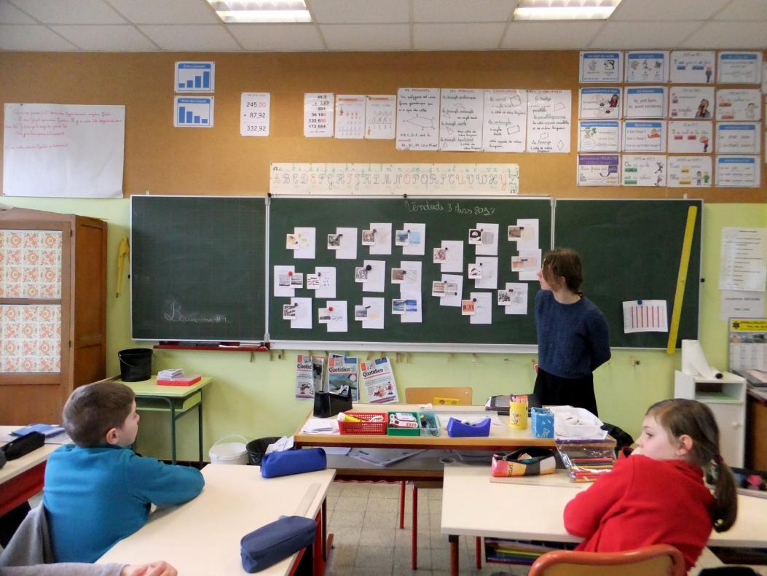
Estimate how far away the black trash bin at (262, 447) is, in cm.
279.0
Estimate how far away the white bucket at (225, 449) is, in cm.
338.1
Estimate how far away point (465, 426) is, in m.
2.023
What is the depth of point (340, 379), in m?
3.566
